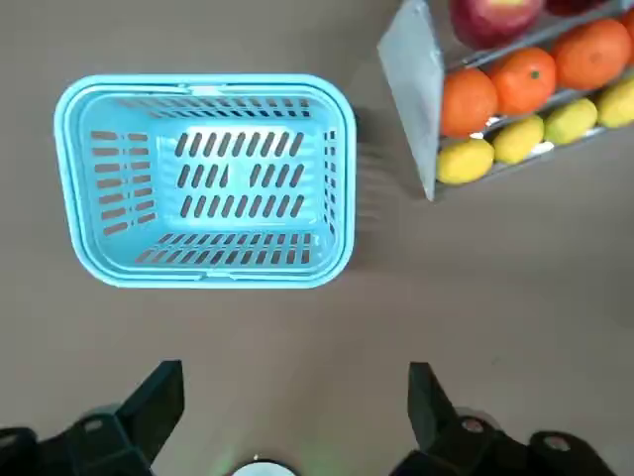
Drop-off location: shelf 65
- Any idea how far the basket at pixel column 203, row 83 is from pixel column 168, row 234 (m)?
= 0.264
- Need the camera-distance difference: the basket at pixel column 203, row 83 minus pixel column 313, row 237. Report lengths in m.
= -0.167
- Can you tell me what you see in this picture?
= An empty light blue plastic basket sits on a plain brownish-grey surface, near a holder with rows of red apples, orange fruits and yellow fruits, with two black gripper fingers at the bottom.
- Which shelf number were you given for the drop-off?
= The drop-off is shelf 65.
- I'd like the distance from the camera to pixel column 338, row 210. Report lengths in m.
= 0.439
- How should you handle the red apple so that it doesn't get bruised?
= Grip it gently around its sides and set it down softly without dropping it.
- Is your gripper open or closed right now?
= It's open.
